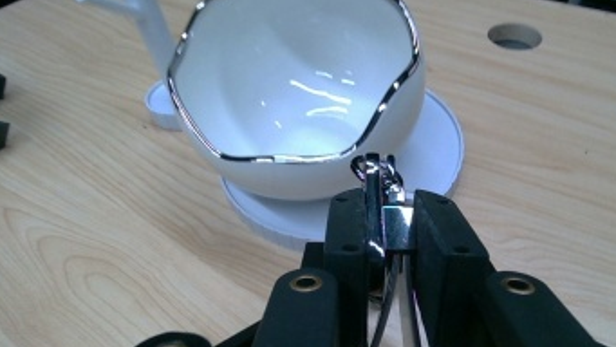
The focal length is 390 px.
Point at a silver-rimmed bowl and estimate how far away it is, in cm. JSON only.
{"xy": [291, 93], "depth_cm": 26.1}
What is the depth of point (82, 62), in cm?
38.2
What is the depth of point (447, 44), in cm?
36.5
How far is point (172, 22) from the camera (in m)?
0.421
